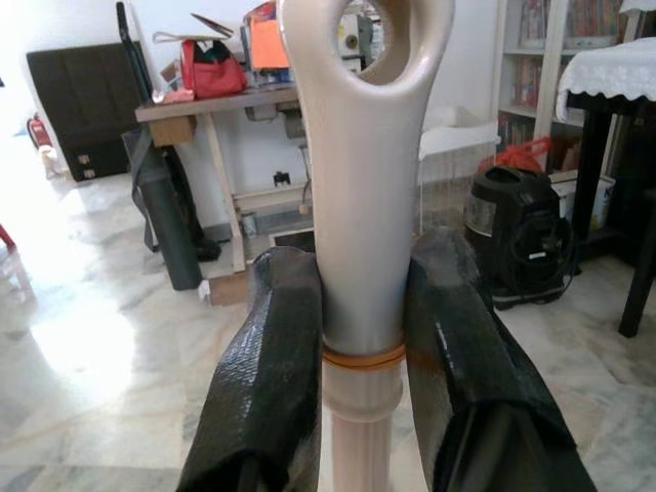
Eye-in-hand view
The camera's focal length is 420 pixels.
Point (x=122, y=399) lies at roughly 1181 mm from the camera.
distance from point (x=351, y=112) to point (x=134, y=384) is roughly 1368 mm
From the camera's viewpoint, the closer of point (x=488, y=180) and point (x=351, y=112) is point (x=351, y=112).
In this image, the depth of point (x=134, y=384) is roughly 1226 mm.
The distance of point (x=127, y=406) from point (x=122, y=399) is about 38 mm.
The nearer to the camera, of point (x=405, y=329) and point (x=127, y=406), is point (x=405, y=329).
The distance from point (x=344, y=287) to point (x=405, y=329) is 19 mm.
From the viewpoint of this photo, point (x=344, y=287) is 85 mm away.
